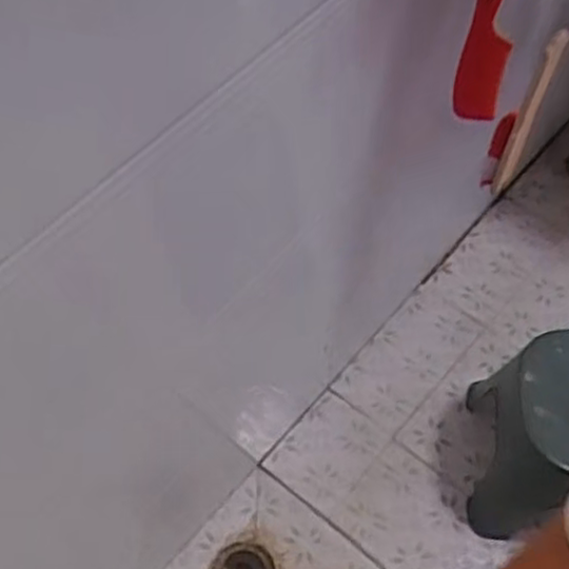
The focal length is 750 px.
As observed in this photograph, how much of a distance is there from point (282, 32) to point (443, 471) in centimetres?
100.4

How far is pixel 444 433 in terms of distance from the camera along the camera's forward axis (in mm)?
1430

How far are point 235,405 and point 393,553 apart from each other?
1.304 ft

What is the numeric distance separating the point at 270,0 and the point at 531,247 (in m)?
1.26

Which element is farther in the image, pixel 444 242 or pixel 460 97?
pixel 444 242

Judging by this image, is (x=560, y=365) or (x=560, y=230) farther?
(x=560, y=230)

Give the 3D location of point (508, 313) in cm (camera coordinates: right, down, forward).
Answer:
(46.4, 6.0, 157.9)

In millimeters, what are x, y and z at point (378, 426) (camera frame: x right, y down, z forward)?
(181, 273, 1459)

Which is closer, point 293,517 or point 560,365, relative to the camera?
point 560,365

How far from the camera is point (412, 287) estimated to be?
5.246ft

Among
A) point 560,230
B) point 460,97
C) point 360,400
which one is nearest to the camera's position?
point 460,97

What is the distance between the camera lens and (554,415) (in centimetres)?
115.4

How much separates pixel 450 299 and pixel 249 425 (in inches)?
20.10

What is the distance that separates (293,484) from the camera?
1383 mm

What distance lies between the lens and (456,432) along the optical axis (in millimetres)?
1434

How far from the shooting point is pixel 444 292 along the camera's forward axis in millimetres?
1611

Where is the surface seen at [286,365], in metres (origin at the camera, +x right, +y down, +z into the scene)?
(0.003, 0.162, 1.511)

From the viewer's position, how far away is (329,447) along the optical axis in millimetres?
1424

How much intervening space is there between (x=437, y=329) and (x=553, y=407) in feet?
1.37

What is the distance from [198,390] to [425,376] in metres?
0.45

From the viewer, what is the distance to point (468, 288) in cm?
161.5

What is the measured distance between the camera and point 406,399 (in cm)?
149.4

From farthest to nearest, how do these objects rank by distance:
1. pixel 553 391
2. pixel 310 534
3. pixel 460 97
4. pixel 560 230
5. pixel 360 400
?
pixel 560 230, pixel 360 400, pixel 310 534, pixel 553 391, pixel 460 97
